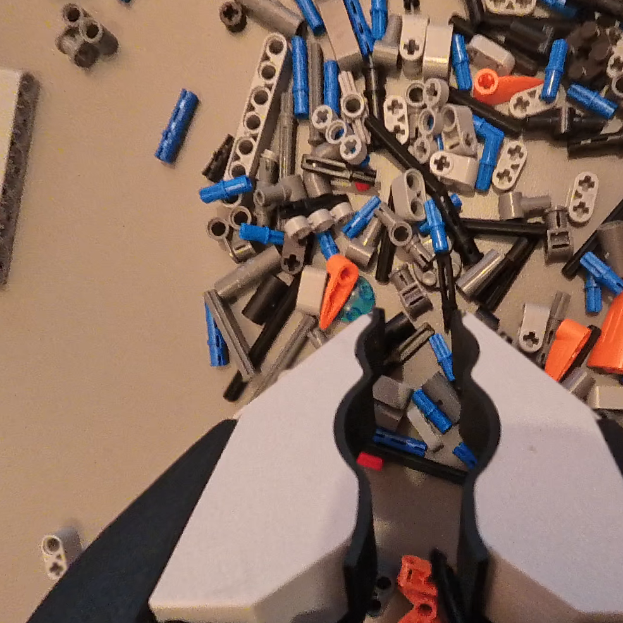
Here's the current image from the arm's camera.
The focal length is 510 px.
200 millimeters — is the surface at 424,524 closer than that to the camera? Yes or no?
Yes
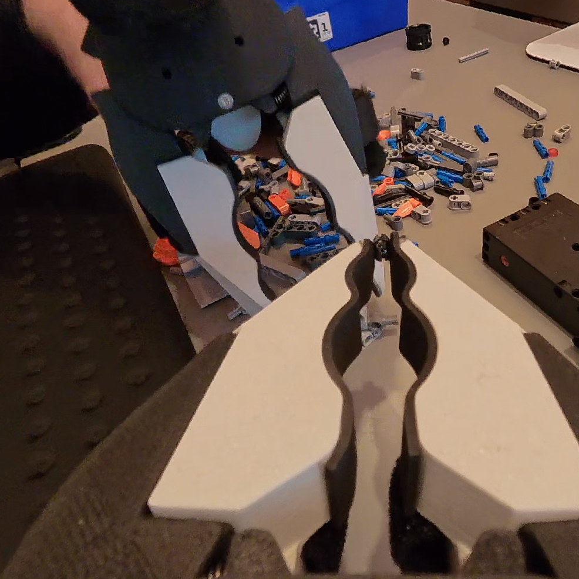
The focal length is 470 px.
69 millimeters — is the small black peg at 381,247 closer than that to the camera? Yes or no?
No
